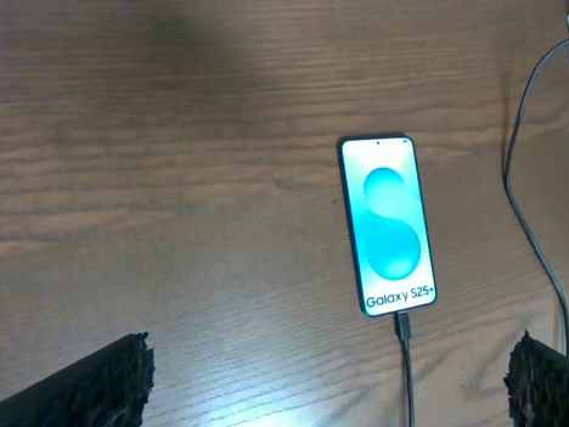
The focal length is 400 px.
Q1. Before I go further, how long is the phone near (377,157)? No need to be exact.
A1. Probably 6 inches.

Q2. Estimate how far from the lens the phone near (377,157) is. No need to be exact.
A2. I'd estimate 14 inches.

